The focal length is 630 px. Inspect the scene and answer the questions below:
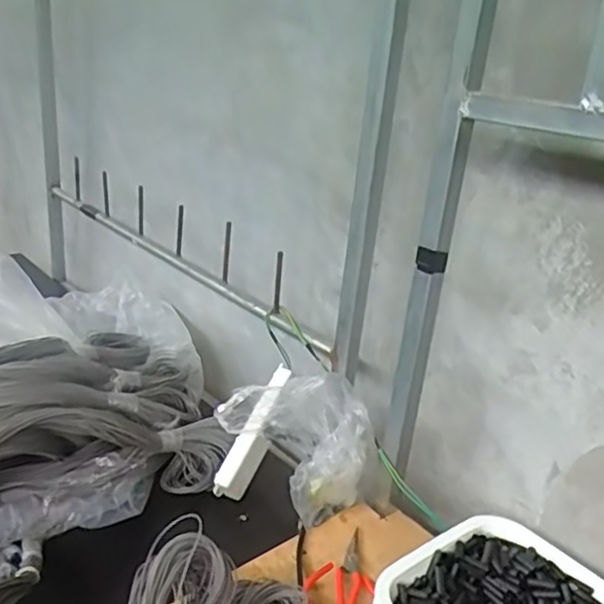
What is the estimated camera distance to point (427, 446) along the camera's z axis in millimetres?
852

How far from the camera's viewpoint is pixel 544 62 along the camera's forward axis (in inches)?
26.19

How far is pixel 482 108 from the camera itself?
60.5 centimetres

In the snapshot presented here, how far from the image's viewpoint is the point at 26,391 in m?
0.81

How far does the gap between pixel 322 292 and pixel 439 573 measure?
0.47 metres

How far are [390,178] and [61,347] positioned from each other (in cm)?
53.9

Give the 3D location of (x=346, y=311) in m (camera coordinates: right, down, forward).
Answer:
(0.059, 0.013, 0.836)

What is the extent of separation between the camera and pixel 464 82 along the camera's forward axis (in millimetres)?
606

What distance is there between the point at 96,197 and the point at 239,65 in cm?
54.2

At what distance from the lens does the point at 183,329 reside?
1104 mm

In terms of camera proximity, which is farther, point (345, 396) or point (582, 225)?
point (345, 396)

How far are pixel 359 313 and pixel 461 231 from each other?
0.580 ft

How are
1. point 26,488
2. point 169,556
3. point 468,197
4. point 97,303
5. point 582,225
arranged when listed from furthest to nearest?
point 97,303, point 26,488, point 468,197, point 582,225, point 169,556

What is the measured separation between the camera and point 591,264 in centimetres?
65.0

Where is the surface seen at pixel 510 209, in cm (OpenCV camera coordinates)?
(23.2, -10.3, 70.4)

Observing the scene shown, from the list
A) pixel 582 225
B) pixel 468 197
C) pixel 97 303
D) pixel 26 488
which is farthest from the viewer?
pixel 97 303

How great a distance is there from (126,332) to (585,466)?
75.2 cm

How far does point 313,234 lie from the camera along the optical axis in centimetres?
99.0

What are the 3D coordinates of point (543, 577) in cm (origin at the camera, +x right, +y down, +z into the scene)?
(23.8, 27.1, 62.4)

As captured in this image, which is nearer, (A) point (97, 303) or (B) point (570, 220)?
(B) point (570, 220)

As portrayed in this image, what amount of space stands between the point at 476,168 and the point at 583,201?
4.90 inches

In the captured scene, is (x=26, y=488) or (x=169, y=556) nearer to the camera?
(x=169, y=556)

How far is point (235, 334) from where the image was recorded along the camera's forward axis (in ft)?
4.05
